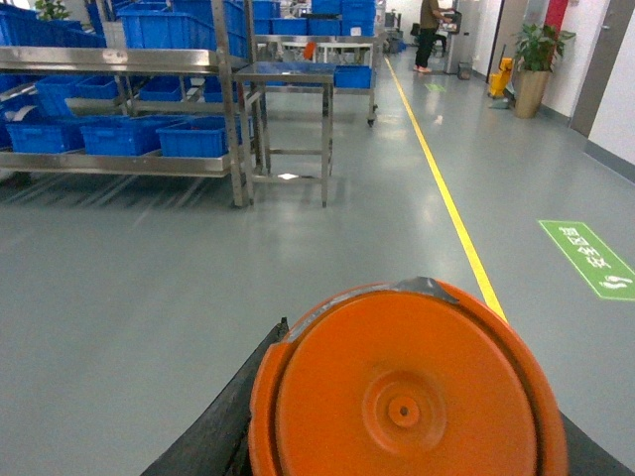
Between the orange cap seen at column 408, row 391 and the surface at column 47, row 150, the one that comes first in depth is the orange cap seen at column 408, row 391.
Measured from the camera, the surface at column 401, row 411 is 6.5 centimetres away.
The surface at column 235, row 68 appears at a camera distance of 229.1 centimetres.
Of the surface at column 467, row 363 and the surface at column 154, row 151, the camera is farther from the surface at column 154, row 151.
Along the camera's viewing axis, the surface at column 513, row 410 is 6.9 centimetres out.
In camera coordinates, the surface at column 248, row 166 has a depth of 243.0 centimetres.
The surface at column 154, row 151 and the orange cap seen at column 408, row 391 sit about 258.2 centimetres from each other.
